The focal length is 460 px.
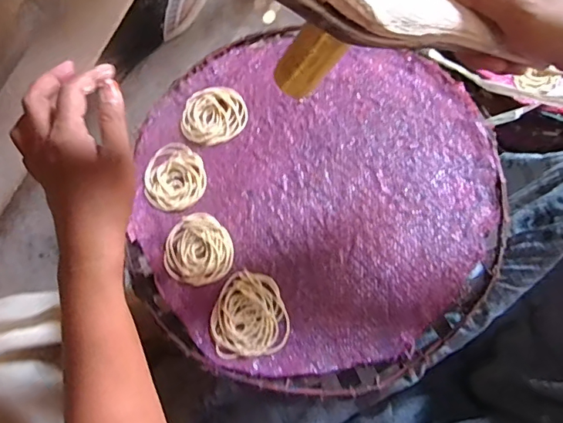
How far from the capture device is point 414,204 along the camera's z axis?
45.6 centimetres

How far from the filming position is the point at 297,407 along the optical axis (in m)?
0.490

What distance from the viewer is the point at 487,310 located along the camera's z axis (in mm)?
472

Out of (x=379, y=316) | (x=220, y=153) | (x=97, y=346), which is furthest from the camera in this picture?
(x=220, y=153)

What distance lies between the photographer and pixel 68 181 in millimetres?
318

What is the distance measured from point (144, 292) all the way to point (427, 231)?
0.283 metres

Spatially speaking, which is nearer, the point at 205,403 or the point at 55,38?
the point at 205,403

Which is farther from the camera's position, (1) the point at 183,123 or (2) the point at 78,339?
(1) the point at 183,123

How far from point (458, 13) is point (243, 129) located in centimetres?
26.2

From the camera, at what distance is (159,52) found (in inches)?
38.27

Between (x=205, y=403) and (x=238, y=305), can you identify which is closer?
(x=238, y=305)

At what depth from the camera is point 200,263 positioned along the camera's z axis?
1.475 feet

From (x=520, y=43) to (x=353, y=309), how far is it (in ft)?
0.843

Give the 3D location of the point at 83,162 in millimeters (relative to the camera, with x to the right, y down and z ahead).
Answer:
(-135, -33, 312)

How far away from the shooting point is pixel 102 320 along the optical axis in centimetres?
31.2

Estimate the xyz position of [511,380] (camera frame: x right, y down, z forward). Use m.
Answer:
(0.244, 0.179, 0.486)

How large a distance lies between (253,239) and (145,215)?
0.114m

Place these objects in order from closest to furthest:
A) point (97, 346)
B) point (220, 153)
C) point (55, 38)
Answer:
point (97, 346) < point (220, 153) < point (55, 38)

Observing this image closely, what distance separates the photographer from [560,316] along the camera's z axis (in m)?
0.453

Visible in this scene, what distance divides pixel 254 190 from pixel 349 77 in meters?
0.164

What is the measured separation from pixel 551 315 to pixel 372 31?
362 millimetres

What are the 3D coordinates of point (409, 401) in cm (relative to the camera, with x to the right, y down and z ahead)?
(15.6, 23.1, 55.8)

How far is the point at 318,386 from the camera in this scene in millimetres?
413
